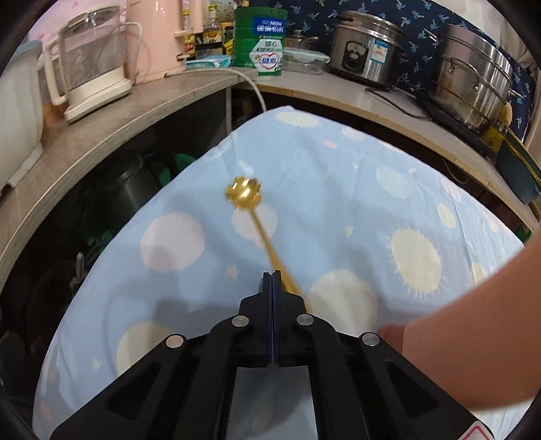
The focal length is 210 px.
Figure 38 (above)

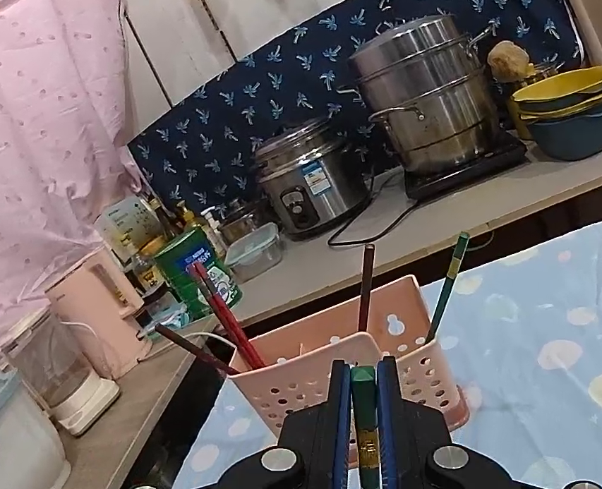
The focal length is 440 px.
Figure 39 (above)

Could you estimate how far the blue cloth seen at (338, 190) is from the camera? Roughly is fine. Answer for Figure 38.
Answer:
About 18 centimeters.
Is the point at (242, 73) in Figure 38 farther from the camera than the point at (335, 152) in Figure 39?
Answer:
No.
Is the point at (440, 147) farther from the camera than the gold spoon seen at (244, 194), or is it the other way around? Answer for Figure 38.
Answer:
The point at (440, 147).
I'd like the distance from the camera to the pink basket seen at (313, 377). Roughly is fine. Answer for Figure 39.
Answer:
About 36 centimeters.
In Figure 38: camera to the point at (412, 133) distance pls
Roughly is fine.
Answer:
About 30 centimeters.
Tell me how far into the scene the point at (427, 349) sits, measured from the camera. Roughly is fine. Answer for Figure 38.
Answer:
About 6 centimeters.
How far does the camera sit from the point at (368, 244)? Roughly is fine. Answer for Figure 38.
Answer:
About 15 centimeters.
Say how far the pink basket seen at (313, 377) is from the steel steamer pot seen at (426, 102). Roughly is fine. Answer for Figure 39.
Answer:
About 67 centimeters.
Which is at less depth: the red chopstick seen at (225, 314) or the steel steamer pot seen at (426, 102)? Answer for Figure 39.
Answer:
The red chopstick.
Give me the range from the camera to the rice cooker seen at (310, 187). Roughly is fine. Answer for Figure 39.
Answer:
About 105 centimeters.
